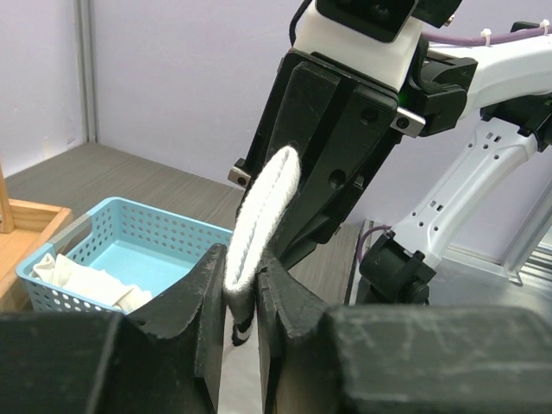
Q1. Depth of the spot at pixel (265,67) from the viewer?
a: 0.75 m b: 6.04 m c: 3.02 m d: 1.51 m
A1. a

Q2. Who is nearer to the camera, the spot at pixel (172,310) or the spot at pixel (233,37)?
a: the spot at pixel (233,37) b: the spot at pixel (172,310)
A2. b

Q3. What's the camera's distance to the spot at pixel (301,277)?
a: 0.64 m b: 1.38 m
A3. a

